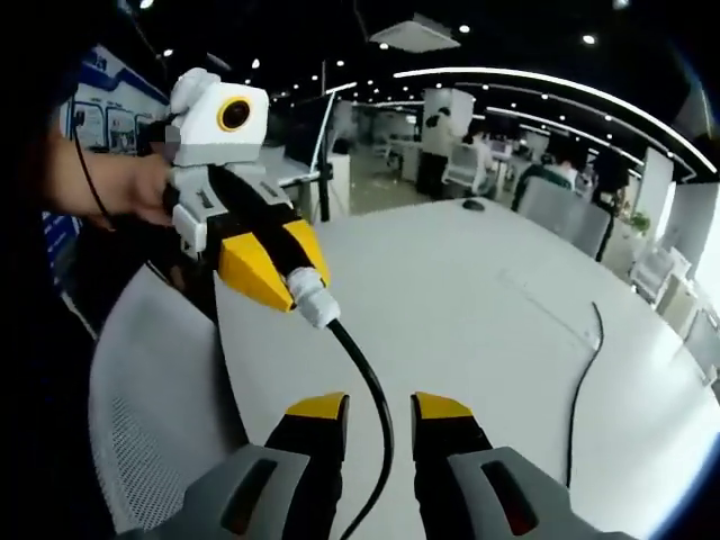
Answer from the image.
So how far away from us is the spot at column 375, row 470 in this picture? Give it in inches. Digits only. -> 7.8
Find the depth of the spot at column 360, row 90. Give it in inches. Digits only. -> 175.4
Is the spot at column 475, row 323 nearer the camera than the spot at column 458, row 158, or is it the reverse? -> spot at column 475, row 323
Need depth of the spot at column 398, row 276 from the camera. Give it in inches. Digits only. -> 19.4
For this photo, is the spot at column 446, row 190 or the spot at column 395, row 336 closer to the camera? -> spot at column 395, row 336
